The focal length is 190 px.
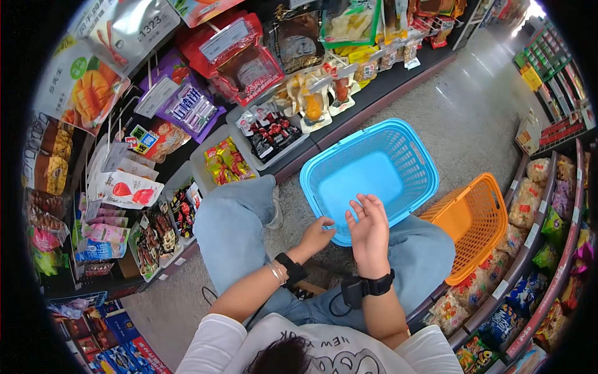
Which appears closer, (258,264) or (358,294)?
(358,294)

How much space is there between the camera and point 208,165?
754 millimetres

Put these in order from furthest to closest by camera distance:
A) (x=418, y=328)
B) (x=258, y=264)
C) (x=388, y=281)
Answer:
(x=418, y=328)
(x=258, y=264)
(x=388, y=281)

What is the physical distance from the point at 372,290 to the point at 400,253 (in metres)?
0.128

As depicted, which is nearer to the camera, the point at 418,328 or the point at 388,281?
the point at 388,281

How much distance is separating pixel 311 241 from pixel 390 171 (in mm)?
559

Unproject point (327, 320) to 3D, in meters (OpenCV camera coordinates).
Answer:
(0.036, 0.321, 0.382)

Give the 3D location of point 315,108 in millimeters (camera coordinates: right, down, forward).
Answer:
(11, -259, 601)

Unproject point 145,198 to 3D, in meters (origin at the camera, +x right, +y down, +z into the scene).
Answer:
(-0.487, 0.033, 0.403)

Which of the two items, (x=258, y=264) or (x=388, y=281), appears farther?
(x=258, y=264)

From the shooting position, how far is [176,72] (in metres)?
0.256

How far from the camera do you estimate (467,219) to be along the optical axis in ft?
2.409

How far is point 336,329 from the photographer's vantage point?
300 millimetres

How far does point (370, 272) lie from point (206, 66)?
48.1 centimetres

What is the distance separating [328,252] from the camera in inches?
31.82

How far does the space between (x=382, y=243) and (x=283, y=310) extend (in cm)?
31.5

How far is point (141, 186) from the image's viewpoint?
373 mm

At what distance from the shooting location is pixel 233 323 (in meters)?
0.235

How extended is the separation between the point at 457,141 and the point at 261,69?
40.58 inches

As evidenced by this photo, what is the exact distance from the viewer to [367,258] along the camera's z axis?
29.6 centimetres

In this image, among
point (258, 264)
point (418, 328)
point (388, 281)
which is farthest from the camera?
point (418, 328)

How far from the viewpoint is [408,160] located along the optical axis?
69.9 centimetres

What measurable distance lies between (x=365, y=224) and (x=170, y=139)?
520mm
